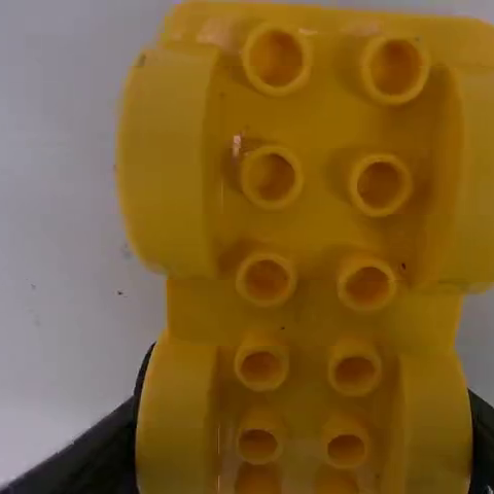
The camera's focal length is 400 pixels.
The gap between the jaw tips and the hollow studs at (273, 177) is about 5.5 centimeters.
